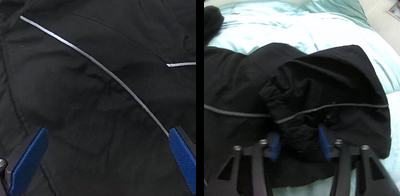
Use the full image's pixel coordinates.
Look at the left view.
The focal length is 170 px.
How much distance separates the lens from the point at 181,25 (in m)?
0.193

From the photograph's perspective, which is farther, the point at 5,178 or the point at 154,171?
the point at 154,171

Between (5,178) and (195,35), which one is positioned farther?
(195,35)

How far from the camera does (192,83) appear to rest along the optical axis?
0.186 meters

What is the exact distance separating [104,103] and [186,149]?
114 mm

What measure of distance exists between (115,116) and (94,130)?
1.10 inches

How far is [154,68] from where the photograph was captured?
0.183m

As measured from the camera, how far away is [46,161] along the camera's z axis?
18.1 centimetres

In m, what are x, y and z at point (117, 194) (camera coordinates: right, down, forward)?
(0.021, 0.116, 0.173)

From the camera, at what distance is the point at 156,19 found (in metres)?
0.192

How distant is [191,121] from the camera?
0.180 meters

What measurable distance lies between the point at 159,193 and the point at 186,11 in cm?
25.3

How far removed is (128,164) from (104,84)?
0.315 feet

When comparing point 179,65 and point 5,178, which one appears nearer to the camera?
point 5,178

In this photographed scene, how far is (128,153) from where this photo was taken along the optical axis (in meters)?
0.180

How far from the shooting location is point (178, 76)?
18.1 centimetres

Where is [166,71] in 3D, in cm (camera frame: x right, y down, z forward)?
(8.0, -3.0, 18.2)
